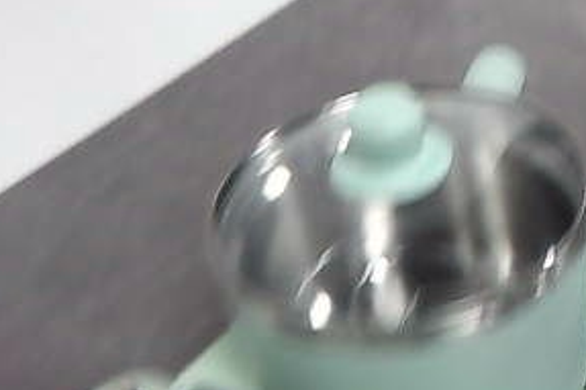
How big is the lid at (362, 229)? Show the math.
Physical size ≈ 15.4 cm
Edge pixels: (223, 279), (579, 153)
Size in pixels = √((579 - 223)² + (279 - 153)²) = 378 px
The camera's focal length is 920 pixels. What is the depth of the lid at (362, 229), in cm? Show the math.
Distance = focal length × physical size / size in pixels = 920 × 15.4 / 378 = 37.5 cm
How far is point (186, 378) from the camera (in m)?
0.438
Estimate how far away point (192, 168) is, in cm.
68.9
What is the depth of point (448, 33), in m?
0.796
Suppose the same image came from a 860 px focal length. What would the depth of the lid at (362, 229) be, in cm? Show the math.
Distance = focal length × physical size / size in pixels = 860 × 15.4 / 378 = 35.0 cm
